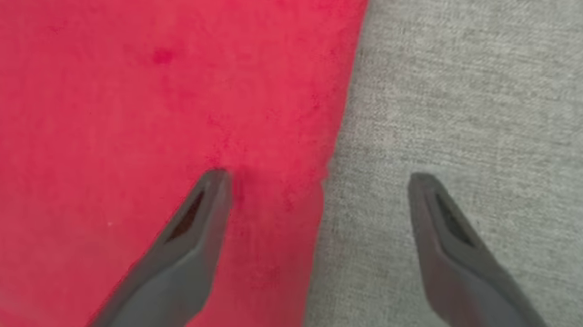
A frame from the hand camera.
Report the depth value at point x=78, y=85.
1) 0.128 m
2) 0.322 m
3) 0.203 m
1
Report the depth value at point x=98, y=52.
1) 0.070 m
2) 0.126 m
2
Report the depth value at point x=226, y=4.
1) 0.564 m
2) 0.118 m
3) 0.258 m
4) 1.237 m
2
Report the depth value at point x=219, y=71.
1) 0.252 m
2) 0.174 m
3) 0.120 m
3
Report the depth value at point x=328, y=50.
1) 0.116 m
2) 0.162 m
1
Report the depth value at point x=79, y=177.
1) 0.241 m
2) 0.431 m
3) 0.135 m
3
